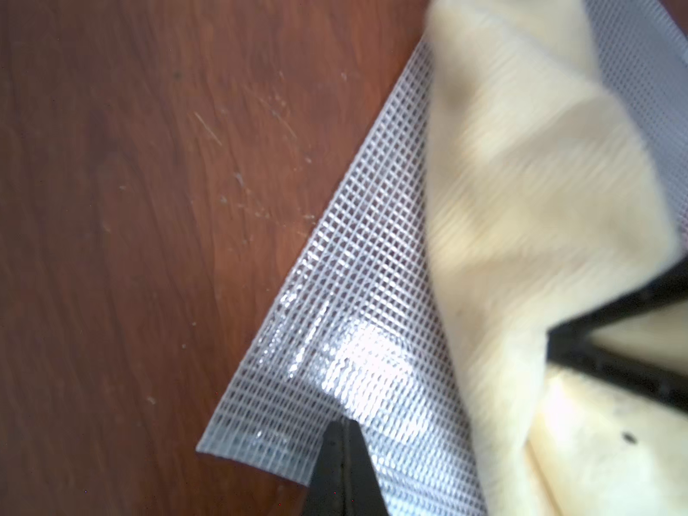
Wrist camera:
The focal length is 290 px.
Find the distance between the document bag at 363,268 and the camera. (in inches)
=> About 3.9 inches.
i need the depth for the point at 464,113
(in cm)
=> Roughly 8.8 centimeters from the viewpoint.
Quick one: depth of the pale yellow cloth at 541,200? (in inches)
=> Roughly 3.2 inches from the viewpoint.
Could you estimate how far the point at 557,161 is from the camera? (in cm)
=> It's about 7.8 centimeters away.
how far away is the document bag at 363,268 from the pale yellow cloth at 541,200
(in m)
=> About 0.055 meters.
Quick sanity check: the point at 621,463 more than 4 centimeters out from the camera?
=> yes
